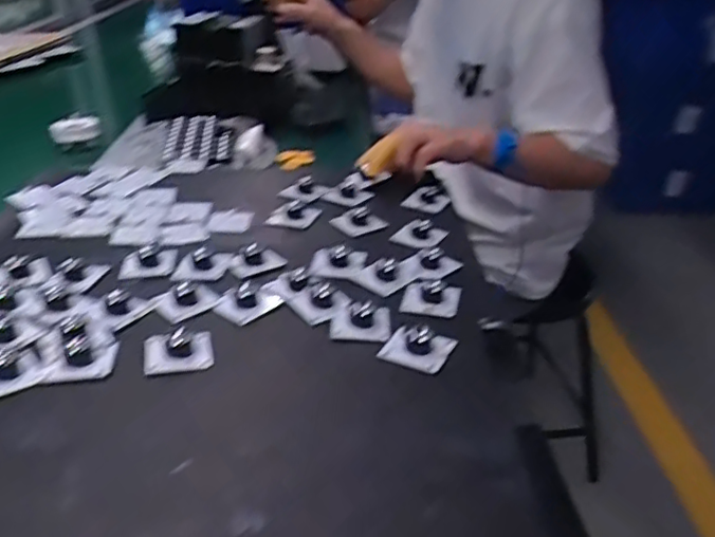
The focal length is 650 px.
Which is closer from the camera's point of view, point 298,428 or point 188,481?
point 188,481

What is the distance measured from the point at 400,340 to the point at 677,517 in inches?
48.50

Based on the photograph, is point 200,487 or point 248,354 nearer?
point 200,487

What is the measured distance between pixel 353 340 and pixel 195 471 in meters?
0.163

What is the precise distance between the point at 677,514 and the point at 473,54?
109.2 cm

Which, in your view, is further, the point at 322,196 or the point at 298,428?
the point at 322,196

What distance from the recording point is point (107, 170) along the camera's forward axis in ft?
2.624

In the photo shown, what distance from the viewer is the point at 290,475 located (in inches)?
14.05

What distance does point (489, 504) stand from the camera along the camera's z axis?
1.134ft

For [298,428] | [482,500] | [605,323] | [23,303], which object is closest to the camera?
[482,500]

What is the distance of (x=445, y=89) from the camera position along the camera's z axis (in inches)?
40.87

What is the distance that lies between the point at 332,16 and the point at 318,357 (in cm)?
89.0

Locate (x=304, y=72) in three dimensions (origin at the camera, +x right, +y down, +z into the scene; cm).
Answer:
(-11.1, -40.7, 135.3)

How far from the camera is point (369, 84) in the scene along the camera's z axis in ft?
4.505

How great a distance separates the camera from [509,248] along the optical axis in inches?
41.06

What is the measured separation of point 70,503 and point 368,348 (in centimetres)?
22.1

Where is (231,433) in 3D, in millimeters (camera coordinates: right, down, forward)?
(-75, 98, 387)

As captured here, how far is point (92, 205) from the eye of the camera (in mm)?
710

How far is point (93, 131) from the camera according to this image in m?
0.987

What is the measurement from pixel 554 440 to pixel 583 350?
19.1 centimetres

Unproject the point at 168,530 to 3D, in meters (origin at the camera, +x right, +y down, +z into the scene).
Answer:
(-0.094, 0.130, 0.324)

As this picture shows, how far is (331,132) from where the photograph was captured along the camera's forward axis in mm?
1062

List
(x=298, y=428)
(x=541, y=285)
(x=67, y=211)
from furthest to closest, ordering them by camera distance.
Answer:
(x=541, y=285) > (x=67, y=211) > (x=298, y=428)
